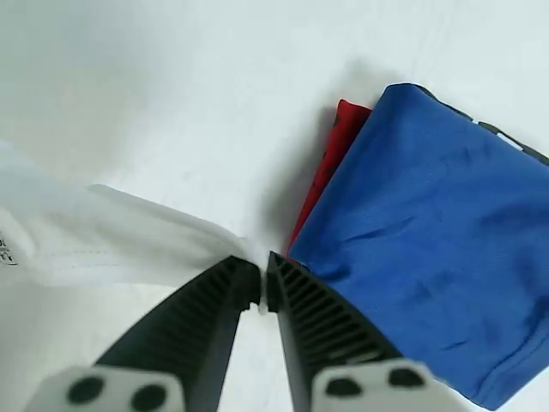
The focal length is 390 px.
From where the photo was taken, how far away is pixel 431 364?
222mm

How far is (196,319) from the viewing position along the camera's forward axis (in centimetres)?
9.8

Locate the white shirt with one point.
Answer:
[129, 245]

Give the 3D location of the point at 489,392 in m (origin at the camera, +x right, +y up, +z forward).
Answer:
(0.129, -0.113, 0.230)

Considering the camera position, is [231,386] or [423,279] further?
[231,386]

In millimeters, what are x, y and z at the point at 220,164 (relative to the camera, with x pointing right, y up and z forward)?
(-32, 24, 249)

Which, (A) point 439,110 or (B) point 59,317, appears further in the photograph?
(B) point 59,317

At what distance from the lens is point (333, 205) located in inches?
7.95

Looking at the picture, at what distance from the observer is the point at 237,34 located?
24.2cm

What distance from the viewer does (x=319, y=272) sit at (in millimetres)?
196

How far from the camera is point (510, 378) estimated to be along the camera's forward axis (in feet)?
0.754

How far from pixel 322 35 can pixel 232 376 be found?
0.233 metres

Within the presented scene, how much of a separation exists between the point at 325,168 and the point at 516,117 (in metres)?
0.148

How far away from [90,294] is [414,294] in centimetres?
19.6

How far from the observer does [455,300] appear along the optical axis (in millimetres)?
218

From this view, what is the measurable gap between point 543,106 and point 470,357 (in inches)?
7.24

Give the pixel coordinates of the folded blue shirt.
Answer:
(430,239)

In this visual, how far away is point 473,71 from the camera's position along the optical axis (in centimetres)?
26.5
